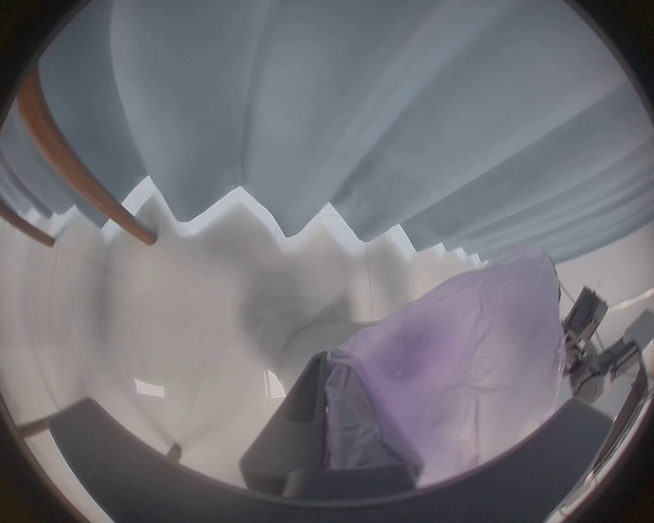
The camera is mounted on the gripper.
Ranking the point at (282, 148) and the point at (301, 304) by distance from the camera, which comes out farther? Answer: the point at (301, 304)
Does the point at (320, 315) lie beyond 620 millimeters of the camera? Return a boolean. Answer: false
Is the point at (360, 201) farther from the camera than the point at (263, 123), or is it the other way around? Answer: the point at (360, 201)
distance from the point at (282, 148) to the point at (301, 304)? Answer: about 278 millimeters
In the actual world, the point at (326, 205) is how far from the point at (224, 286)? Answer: about 288 millimeters
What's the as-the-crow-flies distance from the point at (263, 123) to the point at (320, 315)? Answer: about 347 millimeters
